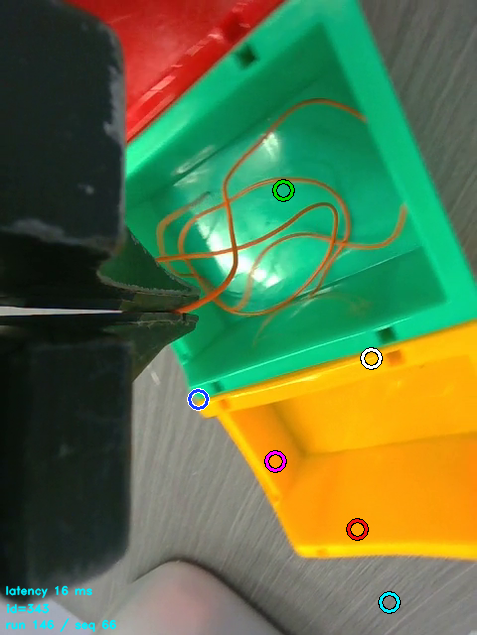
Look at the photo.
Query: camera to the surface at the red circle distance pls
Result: around 0.221 metres
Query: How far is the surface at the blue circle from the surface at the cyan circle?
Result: around 0.296 metres
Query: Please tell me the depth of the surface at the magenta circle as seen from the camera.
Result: around 0.275 metres
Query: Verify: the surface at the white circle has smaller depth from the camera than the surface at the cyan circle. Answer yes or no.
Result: yes
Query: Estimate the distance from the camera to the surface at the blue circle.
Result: around 0.210 metres
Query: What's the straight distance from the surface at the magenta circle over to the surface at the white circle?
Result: around 0.149 metres
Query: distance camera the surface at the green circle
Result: around 0.217 metres
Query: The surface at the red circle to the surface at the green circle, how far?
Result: around 0.197 metres
